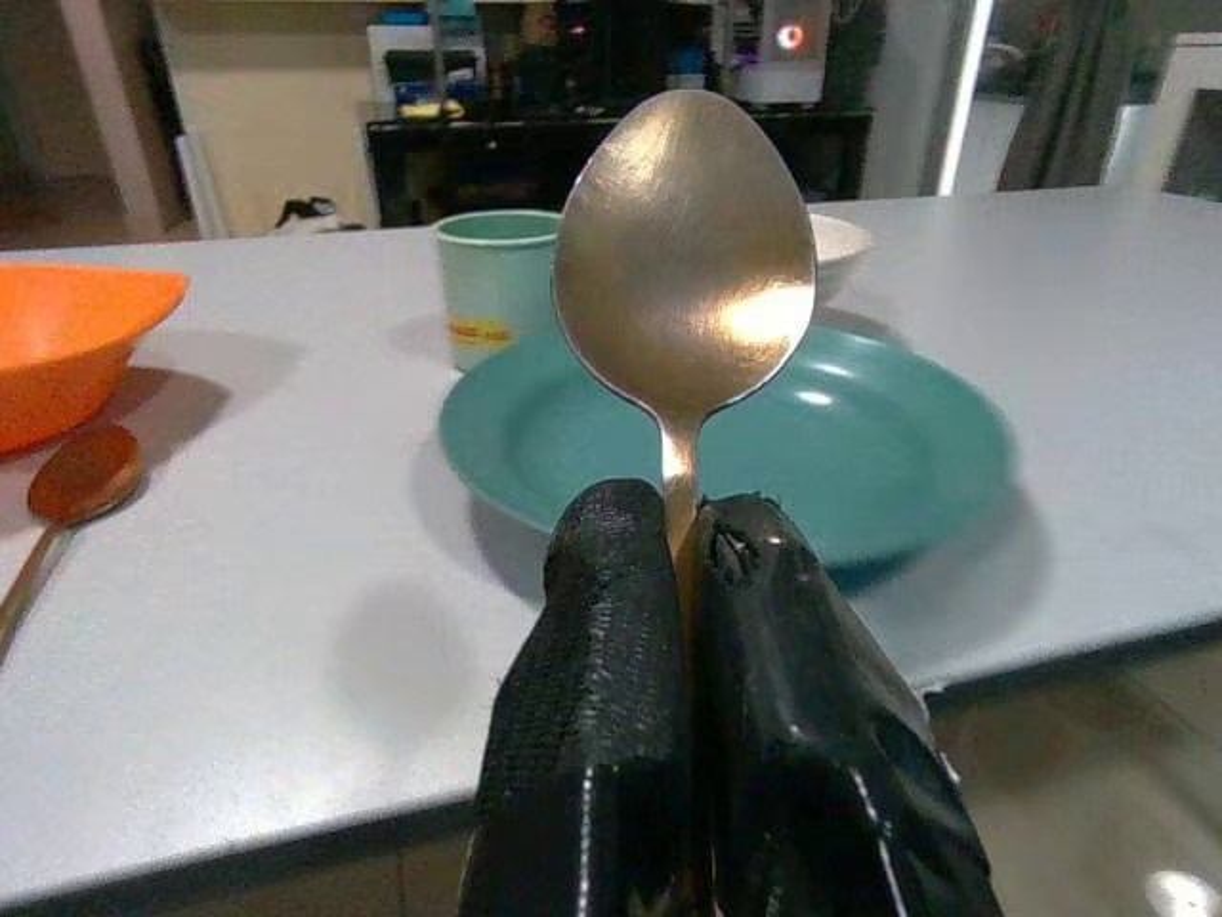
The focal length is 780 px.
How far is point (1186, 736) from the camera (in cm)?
103.1
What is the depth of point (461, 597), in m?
0.272
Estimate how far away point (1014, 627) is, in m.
0.258
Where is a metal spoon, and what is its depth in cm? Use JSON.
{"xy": [682, 256], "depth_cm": 12.0}
